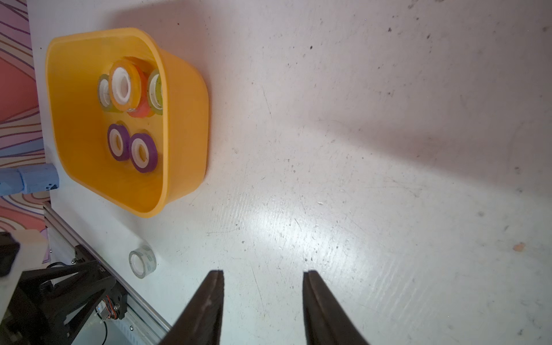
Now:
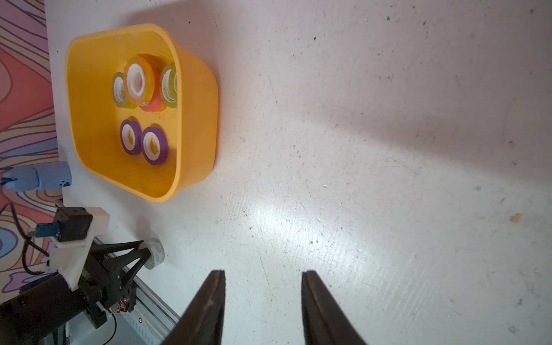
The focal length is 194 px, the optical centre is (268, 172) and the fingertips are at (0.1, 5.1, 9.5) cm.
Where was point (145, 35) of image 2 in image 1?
[129, 39]
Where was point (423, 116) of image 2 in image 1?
[424, 136]
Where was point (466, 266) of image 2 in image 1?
[465, 293]
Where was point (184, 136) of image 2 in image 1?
[171, 148]
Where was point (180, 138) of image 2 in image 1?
[167, 149]
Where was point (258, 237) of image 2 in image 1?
[251, 251]
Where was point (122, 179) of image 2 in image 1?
[109, 190]
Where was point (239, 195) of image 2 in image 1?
[231, 208]
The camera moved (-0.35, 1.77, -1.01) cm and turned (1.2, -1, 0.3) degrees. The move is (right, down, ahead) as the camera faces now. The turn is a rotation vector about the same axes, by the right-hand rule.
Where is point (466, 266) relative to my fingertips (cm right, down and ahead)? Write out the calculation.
Same point in image 1: (465, 293)
Lens distortion: small
Without the rotation = (465, 293) rotated by (-1.2, 1, -0.3) degrees = (475, 300)
Parallax in y = 300 − 266 = 34 px
Pixels from centre = 300 − 172 = 128 px
Depth = (focal length × move down − pixels from centre × move ahead) / parallax = (194 × 1.77 − 128 × (-1.01)) / 34 = (343.38 − (-129.28)) / 34 = 472.66 / 34 = 13.9 cm
Right of the camera ≈ 14.2 cm
Down from the camera ≈ 6.3 cm
Offset = (right, down, depth) − fingertips = (14.2, 6.3, 13.9) − (0.1, 5.1, 9.5) = (14.1, 1.2, 4.4) cm
Between the fingers? no
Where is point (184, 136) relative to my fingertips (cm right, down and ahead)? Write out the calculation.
Same point in image 1: (171, 148)
Lens distortion: small
Without the rotation = (171, 148) rotated by (-1.2, 1, -0.3) degrees = (175, 153)
Parallax in y = 153 − 136 = 17 px
Pixels from centre = 153 − 172 = -19 px
Depth = (focal length × move down − pixels from centre × move ahead) / parallax = (194 × 1.77 − (-19) × (-1.01)) / 17 = (343.38 − 19.19) / 17 = 324.19 / 17 = 19.1 cm
Right of the camera ≈ -8.2 cm
Down from the camera ≈ -3.3 cm
Offset = (right, down, depth) − fingertips = (-8.2, -3.3, 19.1) − (0.1, 5.1, 9.5) = (-8.3, -8.4, 9.6) cm
Between the fingers? no
